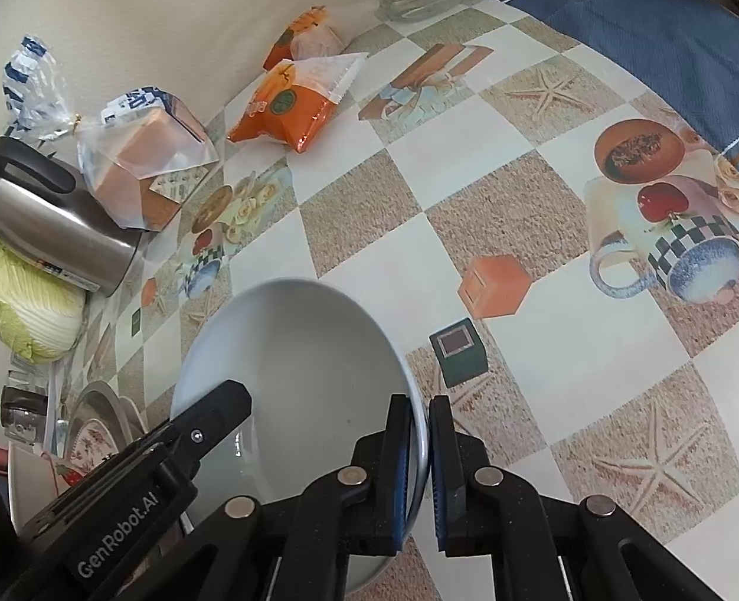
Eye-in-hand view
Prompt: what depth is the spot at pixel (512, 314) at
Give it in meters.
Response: 0.137 meters

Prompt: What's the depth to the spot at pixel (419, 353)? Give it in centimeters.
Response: 15.2 centimeters

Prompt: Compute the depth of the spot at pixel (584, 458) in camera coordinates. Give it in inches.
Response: 4.1 inches

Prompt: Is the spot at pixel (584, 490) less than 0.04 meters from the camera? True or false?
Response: False

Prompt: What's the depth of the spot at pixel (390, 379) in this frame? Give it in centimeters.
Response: 13.3 centimeters

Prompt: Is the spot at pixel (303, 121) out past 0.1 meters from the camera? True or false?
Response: True

